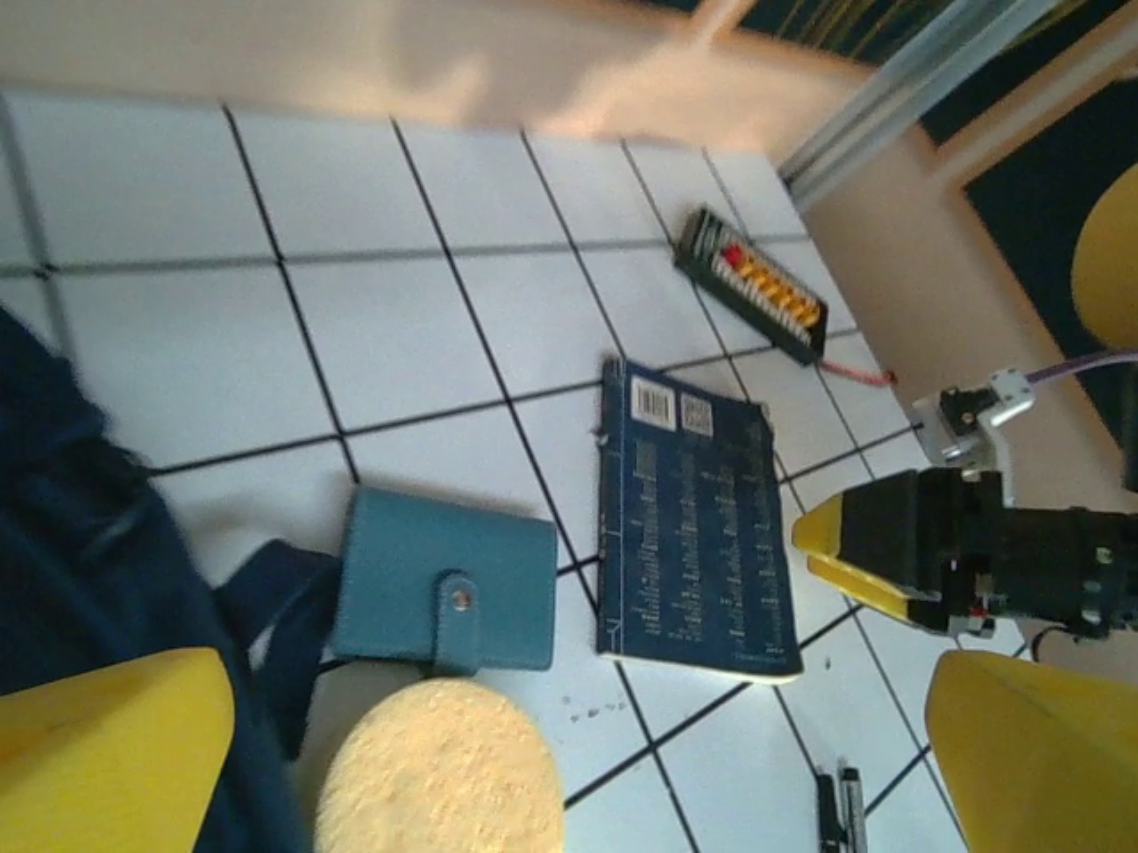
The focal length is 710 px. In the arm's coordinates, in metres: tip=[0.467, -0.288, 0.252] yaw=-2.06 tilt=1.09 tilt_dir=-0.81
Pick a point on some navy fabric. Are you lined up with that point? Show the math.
Navy fabric: at (100, 585)
Spot straight below the gripper: (279, 777)
Error right in the picture ~ -0.065 m
Error up in the picture ~ 0.050 m
Picture right, in the arm's axes = (cos(yaw), sin(yaw)) = (cos(-2.06), sin(-2.06)) = (-0.470, -0.883)
Picture up, in the arm's axes = (-sin(yaw), cos(yaw)) = (0.883, -0.470)
Move = error right * picture right + error up * picture up = -0.065 * (-0.470, -0.883) + 0.050 * (0.883, -0.470) = (0.075, 0.034) m
Target = tip + move = (0.467, -0.288) + (0.075, 0.034) = (0.542, -0.254) m
Distance to move = sqrt(0.075**2 + 0.034**2) = 0.082 m
Lined up (within 0.02 m)? 0.082 >= 0.02, so no
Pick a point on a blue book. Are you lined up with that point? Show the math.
Blue book: at (694, 558)
Spot straight below the gripper: (279, 777)
Error right in the picture ~ 0.217 m
Error up in the picture ~ 0.129 m
Picture right, in the arm's axes = (cos(yaw), sin(yaw)) = (cos(-2.06), sin(-2.06)) = (-0.470, -0.883)
Picture up, in the arm's axes = (-sin(yaw), cos(yaw)) = (0.883, -0.470)
Move = error right * picture right + error up * picture up = 0.217 * (-0.470, -0.883) + 0.129 * (0.883, -0.470) = (0.012, -0.252) m
Target = tip + move = (0.467, -0.288) + (0.012, -0.252) = (0.479, -0.540) m
Distance to move = sqrt(0.012**2 + (-0.252)**2) = 0.252 m
Lined up (within 0.02 m)? 0.252 >= 0.02, so no
